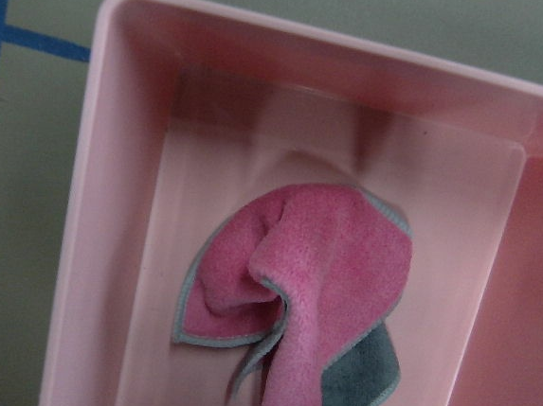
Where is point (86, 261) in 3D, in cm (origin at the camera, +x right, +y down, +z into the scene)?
(-7.9, 2.5, 19.1)

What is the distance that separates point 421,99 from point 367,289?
0.116 meters

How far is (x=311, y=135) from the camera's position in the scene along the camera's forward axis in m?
0.265

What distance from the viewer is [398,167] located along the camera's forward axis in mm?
270

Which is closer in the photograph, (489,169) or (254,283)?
(254,283)

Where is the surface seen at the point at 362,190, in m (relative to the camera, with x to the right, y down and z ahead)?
(0.056, -0.008, 0.270)

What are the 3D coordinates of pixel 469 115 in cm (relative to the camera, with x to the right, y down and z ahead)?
(10.6, -4.7, 23.1)

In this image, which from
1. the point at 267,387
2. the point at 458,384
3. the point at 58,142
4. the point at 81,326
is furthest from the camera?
the point at 458,384

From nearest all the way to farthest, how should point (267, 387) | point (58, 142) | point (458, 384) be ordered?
1. point (267, 387)
2. point (58, 142)
3. point (458, 384)

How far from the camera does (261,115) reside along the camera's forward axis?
0.262 metres

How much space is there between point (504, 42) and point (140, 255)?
257mm

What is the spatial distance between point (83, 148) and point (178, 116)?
0.100 m

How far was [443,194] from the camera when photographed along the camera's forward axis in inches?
10.78

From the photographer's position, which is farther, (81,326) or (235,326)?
(235,326)

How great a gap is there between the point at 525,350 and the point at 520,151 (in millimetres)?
119

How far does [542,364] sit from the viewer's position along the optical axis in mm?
230

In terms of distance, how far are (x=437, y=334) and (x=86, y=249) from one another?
8.87 inches

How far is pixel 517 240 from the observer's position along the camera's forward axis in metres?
0.268

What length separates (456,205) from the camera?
27.5 centimetres

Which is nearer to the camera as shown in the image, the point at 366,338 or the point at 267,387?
the point at 267,387

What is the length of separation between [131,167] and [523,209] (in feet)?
0.761

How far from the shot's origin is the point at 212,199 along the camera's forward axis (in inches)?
10.66

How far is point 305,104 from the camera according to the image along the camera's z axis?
0.859 ft
